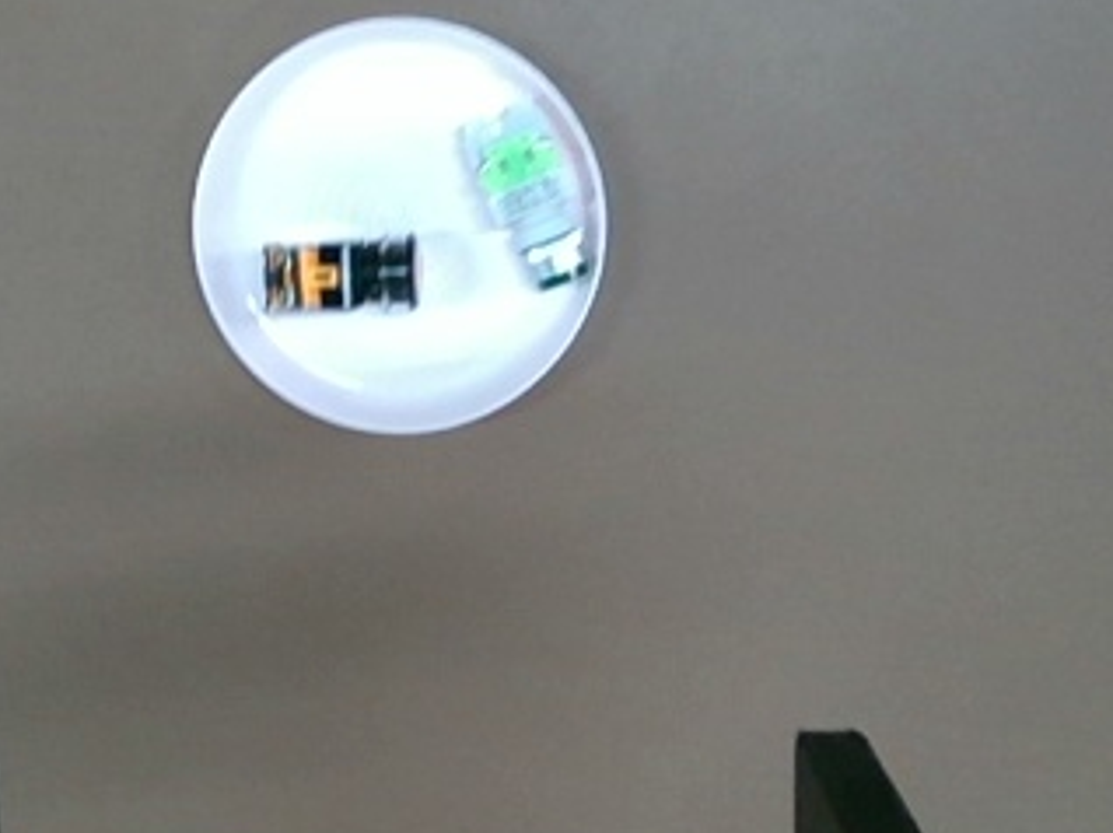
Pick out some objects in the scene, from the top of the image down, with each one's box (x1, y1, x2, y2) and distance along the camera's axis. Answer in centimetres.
white round plate: [192, 18, 606, 434], 61.5 cm
black and orange battery: [262, 234, 416, 315], 61.3 cm

